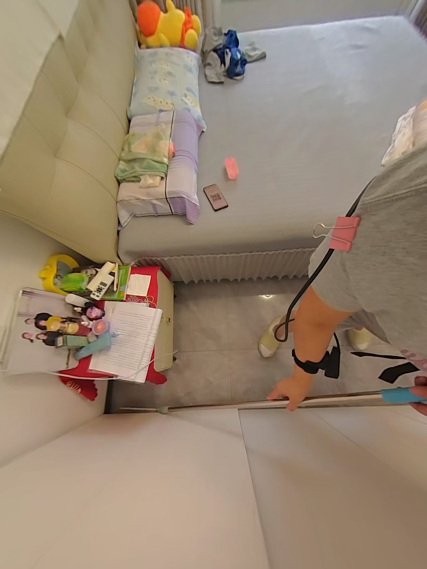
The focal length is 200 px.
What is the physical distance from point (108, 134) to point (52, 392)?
4.018 feet

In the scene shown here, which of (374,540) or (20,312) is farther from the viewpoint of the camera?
(20,312)

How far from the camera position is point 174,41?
5.055 ft

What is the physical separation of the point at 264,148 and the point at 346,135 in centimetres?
54.2

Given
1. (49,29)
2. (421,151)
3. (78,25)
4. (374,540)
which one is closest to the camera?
(421,151)

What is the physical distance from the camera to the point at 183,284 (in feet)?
4.504

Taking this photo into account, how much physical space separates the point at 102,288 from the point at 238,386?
93.0 centimetres

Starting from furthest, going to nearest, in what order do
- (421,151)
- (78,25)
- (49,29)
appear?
1. (78,25)
2. (49,29)
3. (421,151)

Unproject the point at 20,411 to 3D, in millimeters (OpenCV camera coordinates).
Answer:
(-783, 513, 802)

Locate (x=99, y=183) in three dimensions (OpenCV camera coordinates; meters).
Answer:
(-0.477, -0.422, 0.828)

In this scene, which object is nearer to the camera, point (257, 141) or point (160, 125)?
point (160, 125)

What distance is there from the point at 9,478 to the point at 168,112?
1.605 m

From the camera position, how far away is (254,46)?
1.492m

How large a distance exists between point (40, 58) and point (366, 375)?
1971 millimetres

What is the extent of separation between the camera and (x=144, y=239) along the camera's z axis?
3.168 feet

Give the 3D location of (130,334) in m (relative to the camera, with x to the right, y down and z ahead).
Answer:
(-0.354, 0.214, 0.851)

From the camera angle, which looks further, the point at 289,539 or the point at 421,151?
the point at 289,539

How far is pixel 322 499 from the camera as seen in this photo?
461mm

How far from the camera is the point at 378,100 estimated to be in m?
1.206

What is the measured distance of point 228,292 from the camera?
1.371 m

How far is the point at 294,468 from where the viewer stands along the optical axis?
0.542 meters

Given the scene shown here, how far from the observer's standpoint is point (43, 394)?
2.898ft

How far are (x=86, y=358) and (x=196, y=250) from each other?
682mm
